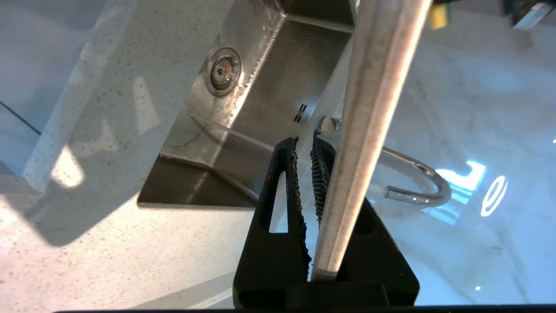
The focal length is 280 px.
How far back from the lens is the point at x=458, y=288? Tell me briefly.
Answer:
Close to 61.1 cm.
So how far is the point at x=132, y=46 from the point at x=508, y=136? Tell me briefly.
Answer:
It's about 76.1 cm.
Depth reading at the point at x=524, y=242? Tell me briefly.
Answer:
That's 55.1 cm.
